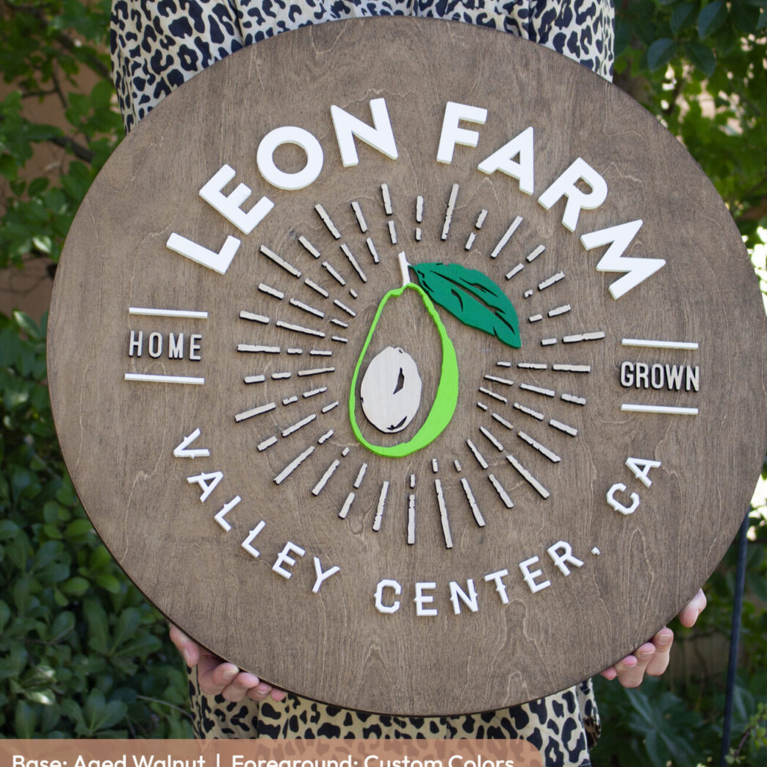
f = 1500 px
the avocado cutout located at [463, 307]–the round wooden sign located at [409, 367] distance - 0.07 m
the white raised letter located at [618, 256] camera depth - 1.28 m
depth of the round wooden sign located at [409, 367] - 1.26 m
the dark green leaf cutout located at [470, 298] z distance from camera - 1.27 m
